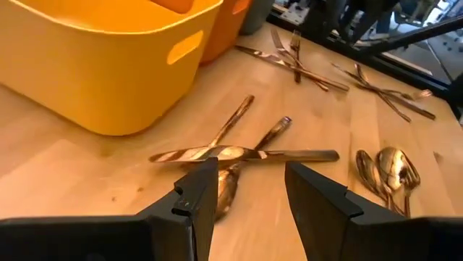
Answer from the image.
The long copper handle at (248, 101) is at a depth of 33 cm.
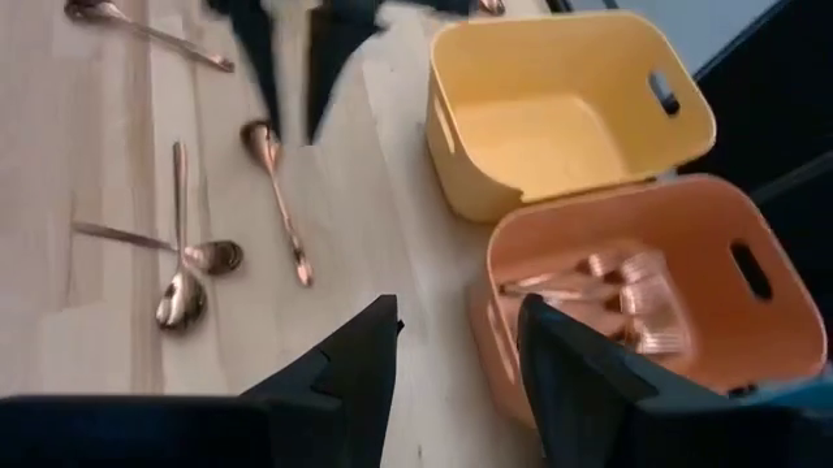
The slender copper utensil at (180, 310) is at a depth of 37 cm.
